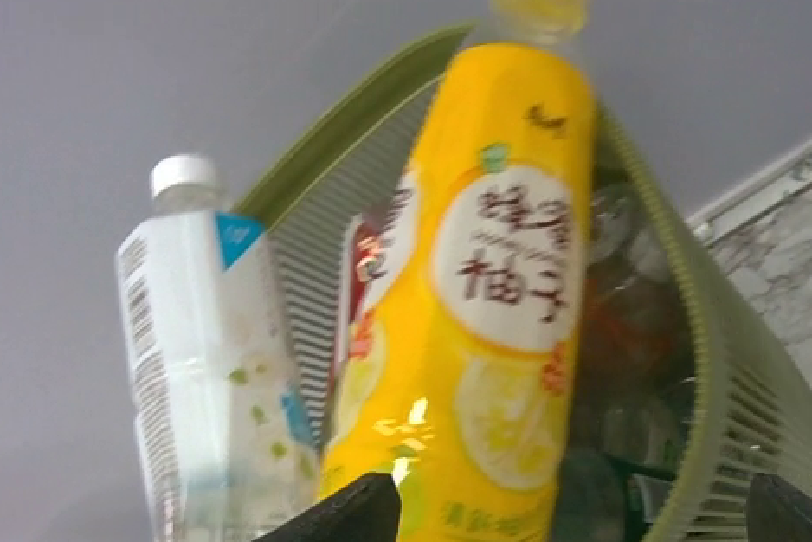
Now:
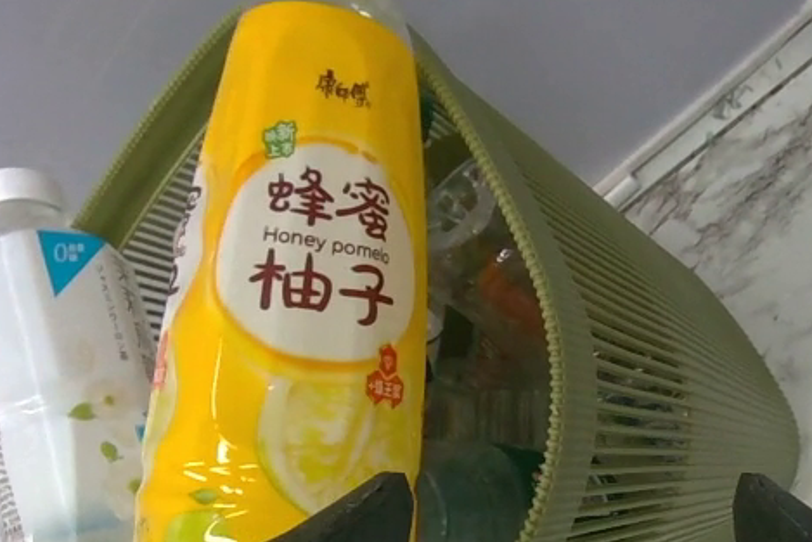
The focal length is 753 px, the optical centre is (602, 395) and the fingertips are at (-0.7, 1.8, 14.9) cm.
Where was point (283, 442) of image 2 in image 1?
[473, 413]
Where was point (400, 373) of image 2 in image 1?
[564, 367]
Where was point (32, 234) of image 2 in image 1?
[209, 215]
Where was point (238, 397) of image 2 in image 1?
[439, 370]
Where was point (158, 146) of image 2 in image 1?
[317, 148]
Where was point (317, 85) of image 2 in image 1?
[525, 117]
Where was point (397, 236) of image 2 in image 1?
[575, 250]
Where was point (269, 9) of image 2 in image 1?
[486, 50]
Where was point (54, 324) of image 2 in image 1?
[220, 296]
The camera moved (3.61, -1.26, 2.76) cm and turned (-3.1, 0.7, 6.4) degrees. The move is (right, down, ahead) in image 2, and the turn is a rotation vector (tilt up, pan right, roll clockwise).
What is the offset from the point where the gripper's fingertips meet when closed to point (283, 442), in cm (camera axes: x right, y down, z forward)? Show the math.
Same point in image 1: (473, 413)
Lens distortion: small
Corrected for the turn = (473, 413) rotated by (3.1, -0.7, -6.4) degrees = (464, 387)
Disparity in x = 464 - 283 = 181 px
Pixels from centre = 464 - 602 = -138 px
Depth = (focal length · move right - pixels from centre · move ahead) / disparity = (753 · 3.61 - (-138) · 2.76) / 181 = (2718.33 - (-380.88)) / 181 = 3099.21 / 181 = 17.1 cm
Right of the camera = (x - centre x) · depth / focal length = (283 - 602) · 17.1 / 753 = -7.2 cm
Down from the camera = (y - centre y) · depth / focal length = (442 - 395) · 17.1 / 753 = 1.1 cm
Offset = (right, down, depth) - fingertips = (-7.2, 1.1, 17.1) - (-0.7, 1.8, 14.9) = (-6.5, -0.7, 2.2) cm
Would the fingertips close on that exact spot? no
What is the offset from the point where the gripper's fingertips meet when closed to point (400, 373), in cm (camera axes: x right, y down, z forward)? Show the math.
Same point in image 1: (564, 367)
Lens distortion: small
Corrected for the turn = (564, 367) rotated by (3.1, -0.7, -6.4) degrees = (549, 331)
Disparity in x = 549 - 400 = 149 px
Pixels from centre = 549 - 602 = -53 px
Depth = (focal length · move right - pixels from centre · move ahead) / disparity = (753 · 3.61 - (-53) · 2.76) / 149 = (2718.33 - (-146.28)) / 149 = 2864.61 / 149 = 19.2 cm
Right of the camera = (x - centre x) · depth / focal length = (400 - 602) · 19.2 / 753 = -5.2 cm
Down from the camera = (y - centre y) · depth / focal length = (373 - 395) · 19.2 / 753 = -0.6 cm
Offset = (right, down, depth) - fingertips = (-5.2, -0.6, 19.2) - (-0.7, 1.8, 14.9) = (-4.5, -2.4, 4.3) cm
Would the fingertips close on that exact spot? no
